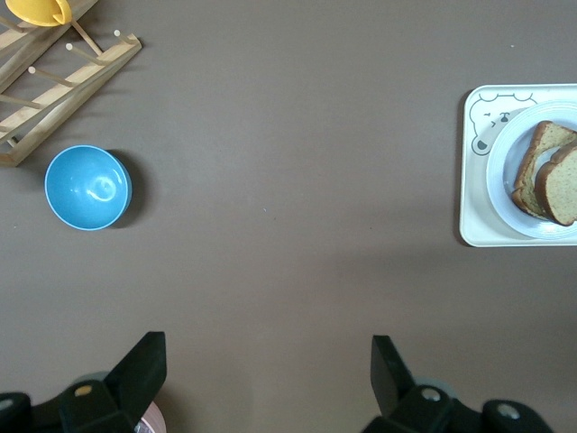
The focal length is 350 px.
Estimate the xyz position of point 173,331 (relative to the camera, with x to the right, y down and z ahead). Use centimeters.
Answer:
(-21.4, 20.1, 63.2)

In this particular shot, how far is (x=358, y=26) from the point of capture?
0.569 m

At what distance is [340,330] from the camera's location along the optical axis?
2.054 ft

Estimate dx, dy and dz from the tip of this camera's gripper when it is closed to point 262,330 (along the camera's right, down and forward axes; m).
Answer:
(-0.041, 0.136, 0.464)

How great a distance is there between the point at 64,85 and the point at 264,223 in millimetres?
374

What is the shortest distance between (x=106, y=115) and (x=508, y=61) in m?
0.679

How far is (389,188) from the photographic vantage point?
0.597 meters

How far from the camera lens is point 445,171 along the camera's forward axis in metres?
0.593

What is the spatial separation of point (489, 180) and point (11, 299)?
2.846ft

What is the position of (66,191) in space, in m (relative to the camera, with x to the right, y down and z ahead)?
(-0.370, -0.047, 0.570)

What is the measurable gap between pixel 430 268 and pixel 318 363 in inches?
10.38

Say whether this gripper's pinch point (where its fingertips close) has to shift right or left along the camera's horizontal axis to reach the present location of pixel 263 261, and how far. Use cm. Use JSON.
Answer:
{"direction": "left", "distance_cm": 3.8}

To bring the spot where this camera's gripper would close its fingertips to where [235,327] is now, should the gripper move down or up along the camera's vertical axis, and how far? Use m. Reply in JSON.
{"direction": "down", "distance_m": 0.131}

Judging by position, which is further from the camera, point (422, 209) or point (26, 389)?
point (26, 389)

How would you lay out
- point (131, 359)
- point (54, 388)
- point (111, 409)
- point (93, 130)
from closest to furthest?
point (111, 409) < point (131, 359) < point (93, 130) < point (54, 388)

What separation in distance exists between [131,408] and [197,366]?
0.570 meters

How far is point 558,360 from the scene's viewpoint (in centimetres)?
62.5

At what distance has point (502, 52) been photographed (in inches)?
22.43

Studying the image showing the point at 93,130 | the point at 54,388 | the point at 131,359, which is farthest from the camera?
the point at 54,388

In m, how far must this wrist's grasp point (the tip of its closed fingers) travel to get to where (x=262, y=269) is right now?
0.454

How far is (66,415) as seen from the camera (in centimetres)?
9.4

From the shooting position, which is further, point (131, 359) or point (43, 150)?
point (43, 150)

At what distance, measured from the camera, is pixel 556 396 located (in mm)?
632

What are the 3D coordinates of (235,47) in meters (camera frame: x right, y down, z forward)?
(-0.092, -0.287, 0.576)

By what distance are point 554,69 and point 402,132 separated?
0.877 feet

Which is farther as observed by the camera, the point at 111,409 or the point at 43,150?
the point at 43,150

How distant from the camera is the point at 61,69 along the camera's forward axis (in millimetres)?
586
